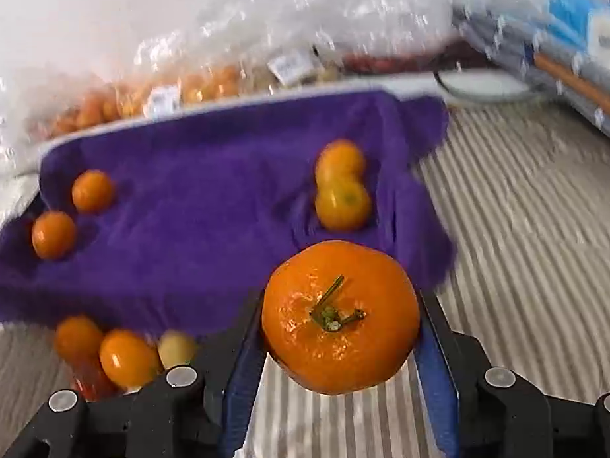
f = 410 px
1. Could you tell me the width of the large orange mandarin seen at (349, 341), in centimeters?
approx. 4.0 cm
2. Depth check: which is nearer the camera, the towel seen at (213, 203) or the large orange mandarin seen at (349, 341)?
the large orange mandarin
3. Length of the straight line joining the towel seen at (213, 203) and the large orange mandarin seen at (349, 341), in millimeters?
approx. 234 mm
